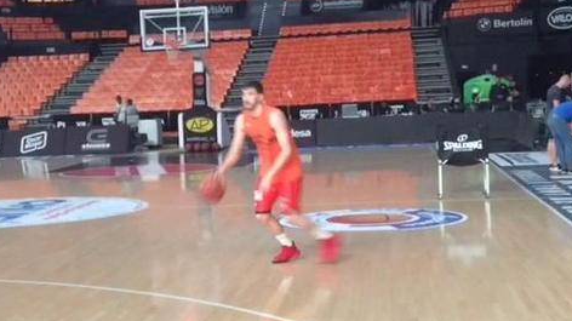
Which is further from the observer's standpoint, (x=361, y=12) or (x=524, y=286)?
(x=361, y=12)

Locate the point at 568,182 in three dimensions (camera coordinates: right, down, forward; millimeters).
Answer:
(4165, 323, 13398)

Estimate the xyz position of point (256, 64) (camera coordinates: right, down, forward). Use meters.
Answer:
(-1.06, -3.39, 31.03)

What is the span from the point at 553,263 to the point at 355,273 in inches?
64.3

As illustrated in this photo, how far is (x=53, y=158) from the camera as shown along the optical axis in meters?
23.6

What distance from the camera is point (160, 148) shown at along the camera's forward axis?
1028 inches

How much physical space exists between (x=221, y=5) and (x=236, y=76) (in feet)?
16.4

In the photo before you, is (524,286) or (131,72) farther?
(131,72)

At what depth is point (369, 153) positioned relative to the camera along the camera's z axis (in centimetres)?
2135

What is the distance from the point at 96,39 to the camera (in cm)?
3305

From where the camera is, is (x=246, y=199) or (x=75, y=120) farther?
(x=75, y=120)

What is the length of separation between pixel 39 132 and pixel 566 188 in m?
16.5

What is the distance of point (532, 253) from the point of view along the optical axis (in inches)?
309

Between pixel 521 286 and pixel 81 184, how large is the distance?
10570mm

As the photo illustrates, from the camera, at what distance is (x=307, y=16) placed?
3351 cm

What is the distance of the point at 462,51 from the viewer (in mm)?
29007

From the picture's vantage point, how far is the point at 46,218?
36.4ft

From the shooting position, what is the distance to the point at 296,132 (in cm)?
2461

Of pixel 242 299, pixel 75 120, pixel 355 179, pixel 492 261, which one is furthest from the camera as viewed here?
pixel 75 120

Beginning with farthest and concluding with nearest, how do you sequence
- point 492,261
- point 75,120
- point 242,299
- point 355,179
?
point 75,120 → point 355,179 → point 492,261 → point 242,299

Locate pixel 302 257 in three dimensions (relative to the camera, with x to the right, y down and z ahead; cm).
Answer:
(14, 88, 797)

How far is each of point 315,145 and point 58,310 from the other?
18.7 m

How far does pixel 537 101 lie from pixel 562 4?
134 inches
